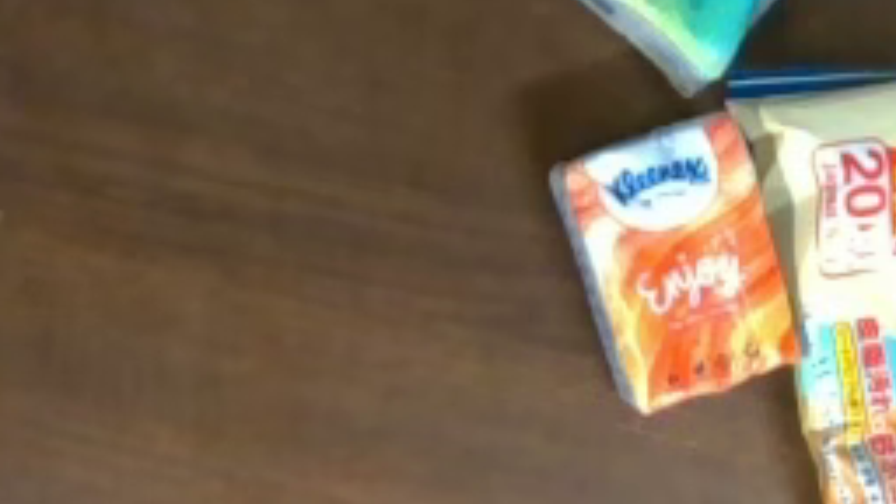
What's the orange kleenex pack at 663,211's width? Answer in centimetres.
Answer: 5.3 cm
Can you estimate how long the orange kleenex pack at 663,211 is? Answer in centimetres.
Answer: 7.6 cm
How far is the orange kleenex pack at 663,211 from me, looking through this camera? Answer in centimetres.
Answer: 31.9 cm
